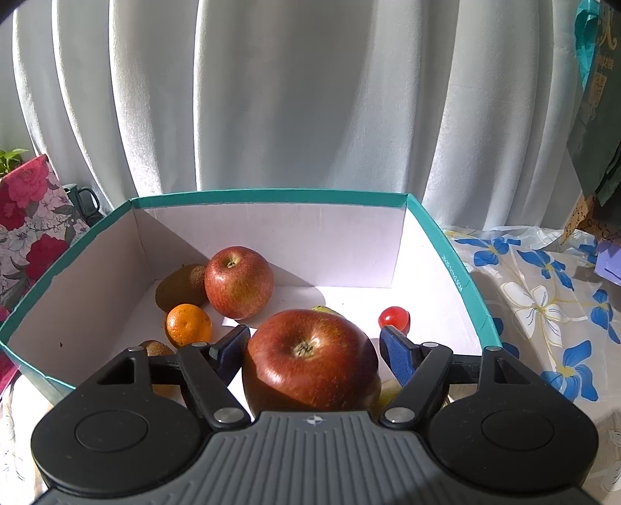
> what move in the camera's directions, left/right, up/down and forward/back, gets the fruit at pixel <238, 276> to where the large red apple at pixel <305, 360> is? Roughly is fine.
6 cm to the right / 2 cm down / 14 cm back
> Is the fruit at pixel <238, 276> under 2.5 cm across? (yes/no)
no
